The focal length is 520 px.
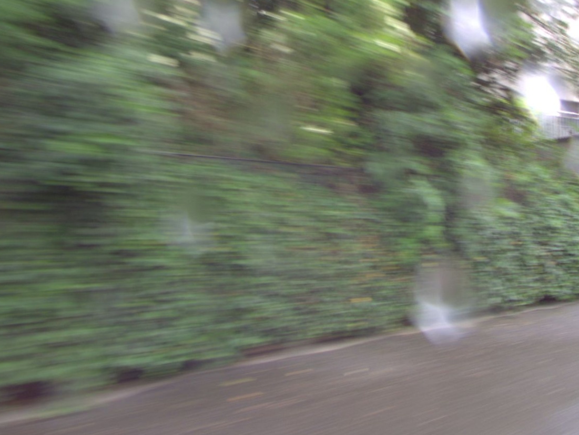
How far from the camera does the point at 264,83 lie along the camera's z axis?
5220 millimetres

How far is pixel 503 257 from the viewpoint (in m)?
6.72

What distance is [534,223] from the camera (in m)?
7.21

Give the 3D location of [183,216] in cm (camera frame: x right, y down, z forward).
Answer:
(-85, -1, 435)

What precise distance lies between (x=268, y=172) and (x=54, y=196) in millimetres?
1981

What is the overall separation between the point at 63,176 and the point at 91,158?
188 mm

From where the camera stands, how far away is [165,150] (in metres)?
4.57

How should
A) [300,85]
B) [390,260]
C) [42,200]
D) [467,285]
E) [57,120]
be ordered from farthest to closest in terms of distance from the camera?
[467,285] → [390,260] → [300,85] → [42,200] → [57,120]

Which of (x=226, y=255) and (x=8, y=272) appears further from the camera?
(x=226, y=255)

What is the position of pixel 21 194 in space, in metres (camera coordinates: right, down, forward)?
(-1.81, -0.15, 3.71)

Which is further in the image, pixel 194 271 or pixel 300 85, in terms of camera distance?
pixel 300 85

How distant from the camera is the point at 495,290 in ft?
21.7

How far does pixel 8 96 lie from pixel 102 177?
1141 millimetres

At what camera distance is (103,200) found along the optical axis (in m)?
3.75

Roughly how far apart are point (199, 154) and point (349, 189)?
1.66 m

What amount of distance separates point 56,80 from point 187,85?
303 cm

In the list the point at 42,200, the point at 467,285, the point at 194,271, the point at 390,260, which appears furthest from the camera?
the point at 467,285

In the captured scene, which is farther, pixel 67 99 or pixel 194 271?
pixel 194 271

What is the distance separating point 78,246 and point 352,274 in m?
2.62

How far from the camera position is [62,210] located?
384 cm

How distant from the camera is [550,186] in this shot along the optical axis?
8456 mm

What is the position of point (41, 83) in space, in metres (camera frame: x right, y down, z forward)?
(-1.64, -0.86, 3.63)

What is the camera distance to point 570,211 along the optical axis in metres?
7.72
